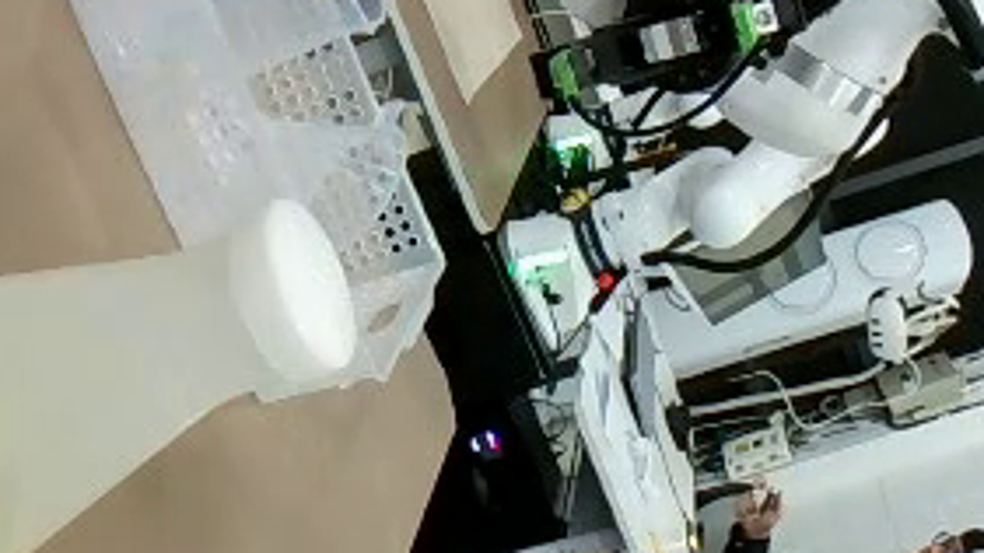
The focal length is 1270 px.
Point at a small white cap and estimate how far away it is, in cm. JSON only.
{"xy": [285, 274], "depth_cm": 33.1}
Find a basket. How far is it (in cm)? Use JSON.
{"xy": [215, 36], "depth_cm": 58.4}
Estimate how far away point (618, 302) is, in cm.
251.1
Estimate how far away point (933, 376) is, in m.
5.011
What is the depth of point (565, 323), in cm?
208.1
